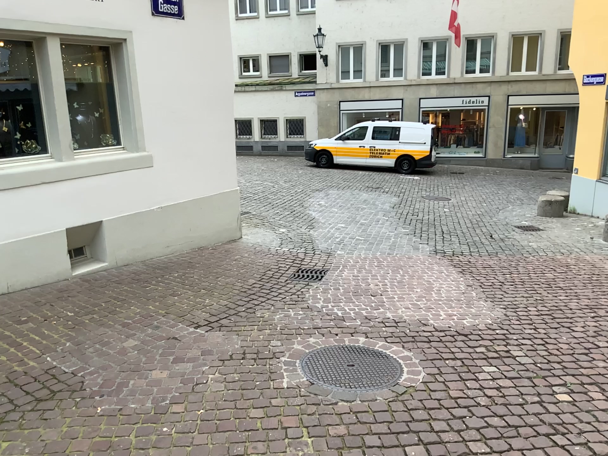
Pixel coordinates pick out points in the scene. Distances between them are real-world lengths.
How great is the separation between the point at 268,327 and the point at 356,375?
40.7 inches

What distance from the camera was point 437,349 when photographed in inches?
149

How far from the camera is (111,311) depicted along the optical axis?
177 inches

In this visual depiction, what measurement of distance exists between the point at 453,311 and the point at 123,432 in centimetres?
306

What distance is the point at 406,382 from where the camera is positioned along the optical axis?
326 centimetres

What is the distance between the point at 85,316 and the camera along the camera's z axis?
172 inches

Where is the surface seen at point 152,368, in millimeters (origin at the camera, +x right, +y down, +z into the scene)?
(-997, 950, 3428)

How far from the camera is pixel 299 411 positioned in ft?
9.53

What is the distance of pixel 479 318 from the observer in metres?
4.45

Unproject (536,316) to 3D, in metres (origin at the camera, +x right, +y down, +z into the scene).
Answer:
(2.12, 0.78, 4.50)

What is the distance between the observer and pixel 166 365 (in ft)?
11.4

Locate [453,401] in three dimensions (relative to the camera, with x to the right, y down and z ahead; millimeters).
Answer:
(927, 1037, 3023)

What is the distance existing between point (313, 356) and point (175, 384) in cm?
99

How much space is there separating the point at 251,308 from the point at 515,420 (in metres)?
2.43

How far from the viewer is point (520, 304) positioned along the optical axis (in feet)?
15.8

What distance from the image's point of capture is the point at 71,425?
108 inches
